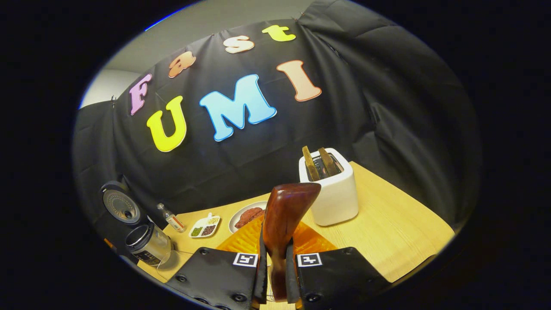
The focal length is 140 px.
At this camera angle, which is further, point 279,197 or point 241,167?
point 241,167

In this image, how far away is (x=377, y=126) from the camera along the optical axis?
0.58 meters

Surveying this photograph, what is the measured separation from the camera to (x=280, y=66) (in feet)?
1.98

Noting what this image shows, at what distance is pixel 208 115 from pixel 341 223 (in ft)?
2.50

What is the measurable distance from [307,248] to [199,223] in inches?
25.13

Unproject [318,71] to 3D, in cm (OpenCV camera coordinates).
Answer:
(23.9, -56.6, 62.1)

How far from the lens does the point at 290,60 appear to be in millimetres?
605

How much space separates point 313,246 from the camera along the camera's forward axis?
81mm

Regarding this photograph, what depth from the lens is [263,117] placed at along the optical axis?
0.65 m

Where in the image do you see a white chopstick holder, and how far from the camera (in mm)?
(329, 187), 270 mm

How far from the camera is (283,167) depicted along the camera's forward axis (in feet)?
2.32

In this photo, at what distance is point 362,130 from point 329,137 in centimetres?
20.2

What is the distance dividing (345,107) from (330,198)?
1.999ft

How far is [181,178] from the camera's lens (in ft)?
2.12

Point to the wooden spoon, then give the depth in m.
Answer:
[284, 219], 0.074 m

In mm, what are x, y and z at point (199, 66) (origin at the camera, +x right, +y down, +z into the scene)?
(-473, -631, 547)

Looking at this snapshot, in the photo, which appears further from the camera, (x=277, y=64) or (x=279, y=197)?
(x=277, y=64)

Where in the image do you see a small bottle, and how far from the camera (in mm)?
(171, 218), 441 mm

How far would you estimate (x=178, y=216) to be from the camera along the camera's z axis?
2.155 ft

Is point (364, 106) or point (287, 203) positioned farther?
point (364, 106)
